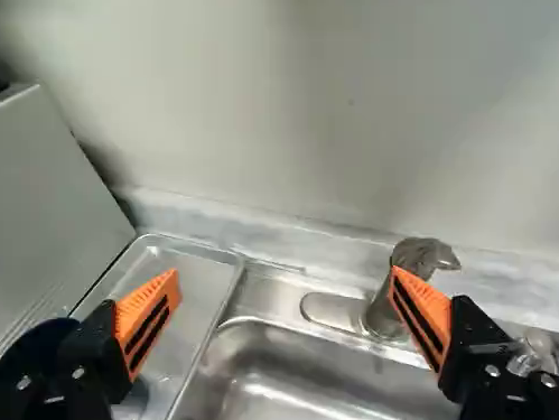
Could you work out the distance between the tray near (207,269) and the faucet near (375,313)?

Just about 12.0in.

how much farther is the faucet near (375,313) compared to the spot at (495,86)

It's 4.8in farther away.

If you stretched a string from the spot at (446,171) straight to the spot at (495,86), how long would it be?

About 4.2in, straight-line.

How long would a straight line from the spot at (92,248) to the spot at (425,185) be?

That's roughly 20.5in.

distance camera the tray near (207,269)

It's 20.0in away.

